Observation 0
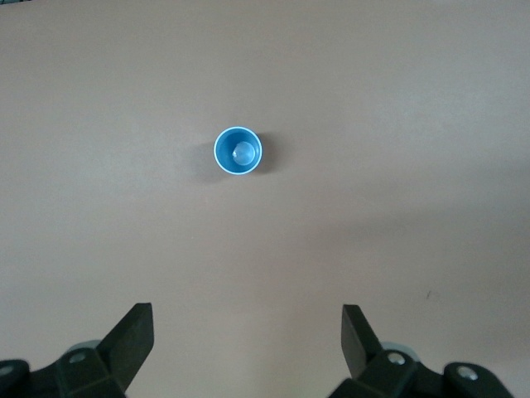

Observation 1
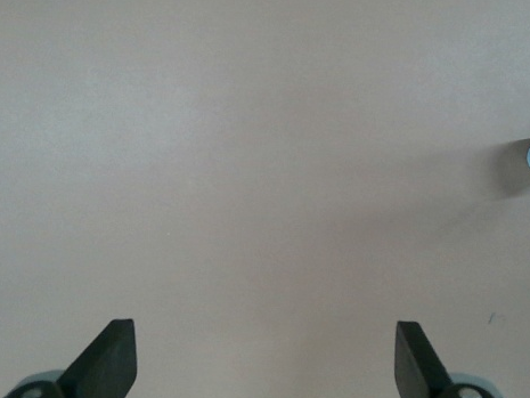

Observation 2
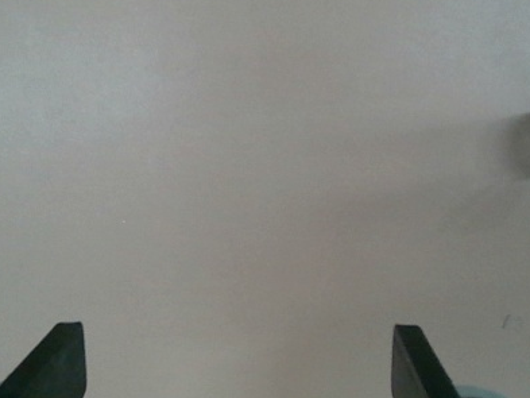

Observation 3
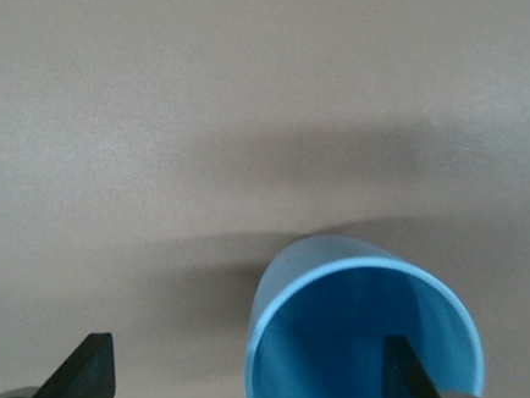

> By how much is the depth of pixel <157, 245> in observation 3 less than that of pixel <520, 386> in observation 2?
0.448 m
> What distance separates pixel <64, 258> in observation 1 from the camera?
0.650 m
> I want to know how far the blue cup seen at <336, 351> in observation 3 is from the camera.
0.231 m
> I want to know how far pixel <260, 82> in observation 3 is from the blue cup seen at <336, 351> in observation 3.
0.139 m
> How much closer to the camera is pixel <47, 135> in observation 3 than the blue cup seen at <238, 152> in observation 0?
0.375 m
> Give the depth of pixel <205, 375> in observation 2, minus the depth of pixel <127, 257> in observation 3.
0.430 m
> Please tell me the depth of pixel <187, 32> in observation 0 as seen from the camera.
0.602 m
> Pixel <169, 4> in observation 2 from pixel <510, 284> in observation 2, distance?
0.543 m
